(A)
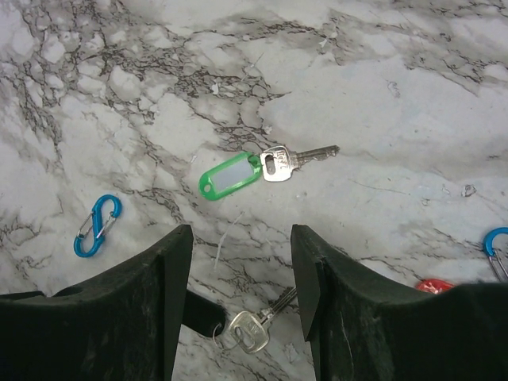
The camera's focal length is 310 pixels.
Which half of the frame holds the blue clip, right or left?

left

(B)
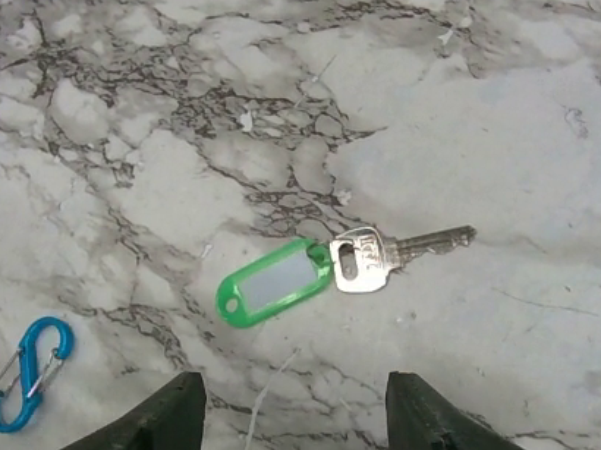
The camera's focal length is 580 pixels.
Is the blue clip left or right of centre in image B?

left

